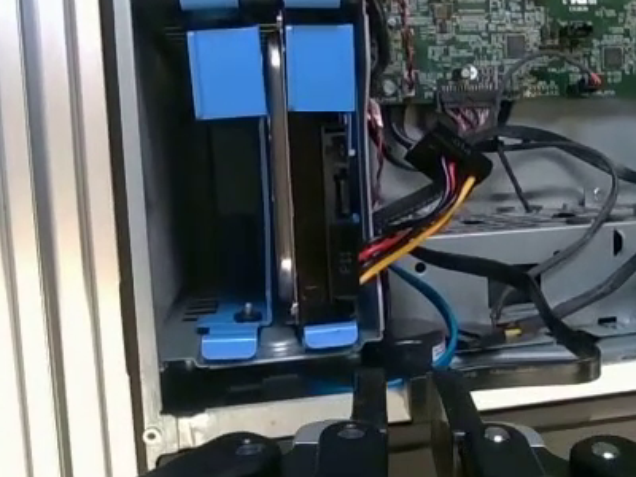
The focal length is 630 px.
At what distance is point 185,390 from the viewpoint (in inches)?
7.53

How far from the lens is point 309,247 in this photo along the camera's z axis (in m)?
0.202

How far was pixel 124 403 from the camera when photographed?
0.355 m

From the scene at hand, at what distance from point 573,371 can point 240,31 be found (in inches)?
5.43

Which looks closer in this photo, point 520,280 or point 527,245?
point 520,280

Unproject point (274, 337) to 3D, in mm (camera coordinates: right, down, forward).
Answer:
(-14, 33, 211)

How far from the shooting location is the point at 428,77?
1.088 ft

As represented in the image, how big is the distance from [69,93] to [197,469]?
11.02 inches

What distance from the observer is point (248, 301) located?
9.87 inches

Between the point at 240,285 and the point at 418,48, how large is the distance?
15.6 centimetres

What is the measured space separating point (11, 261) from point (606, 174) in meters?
0.333

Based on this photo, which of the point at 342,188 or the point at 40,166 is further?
the point at 40,166

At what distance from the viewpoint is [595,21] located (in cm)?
33.8

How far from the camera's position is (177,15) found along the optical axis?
18.9 centimetres

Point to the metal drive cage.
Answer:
[155,167]

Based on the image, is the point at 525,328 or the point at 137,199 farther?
the point at 525,328

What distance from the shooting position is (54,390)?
0.352m

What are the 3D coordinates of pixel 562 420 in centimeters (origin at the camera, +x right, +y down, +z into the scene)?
(7.8, 5.8, 19.9)
